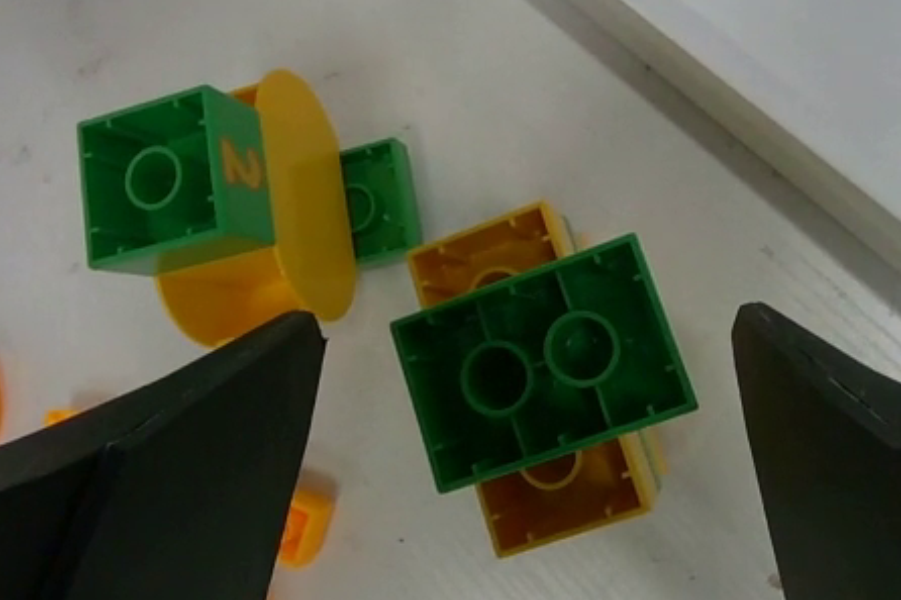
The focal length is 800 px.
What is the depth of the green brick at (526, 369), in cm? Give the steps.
Actual size: about 4.6 cm
Edges: (414, 409), (666, 320)
Size in pixels = sqrt((666 - 414)^2 + (409 - 320)^2) = 267 px
Depth = focal length * actual size / size in pixels = 800 * 4.6 / 267 = 13.8 cm
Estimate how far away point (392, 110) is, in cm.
22.7
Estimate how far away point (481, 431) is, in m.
0.141
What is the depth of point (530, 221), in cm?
16.2
